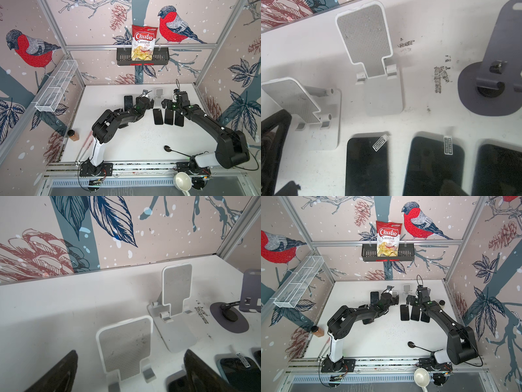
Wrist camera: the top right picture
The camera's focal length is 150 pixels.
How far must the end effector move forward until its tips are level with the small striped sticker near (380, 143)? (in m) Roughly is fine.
around 0.12m
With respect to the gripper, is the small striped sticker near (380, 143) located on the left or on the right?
right
